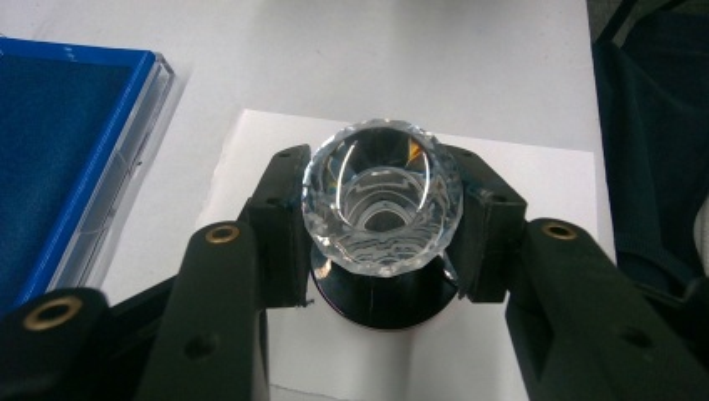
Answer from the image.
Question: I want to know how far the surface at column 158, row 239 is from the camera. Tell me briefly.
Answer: Depth: 14 centimetres.

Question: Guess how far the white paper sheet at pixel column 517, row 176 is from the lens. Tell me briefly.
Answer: Roughly 14 centimetres.

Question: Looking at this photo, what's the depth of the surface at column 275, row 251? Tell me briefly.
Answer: The camera is 8 centimetres from the surface at column 275, row 251.

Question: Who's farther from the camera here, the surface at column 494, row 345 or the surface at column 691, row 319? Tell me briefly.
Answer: The surface at column 494, row 345 is further.

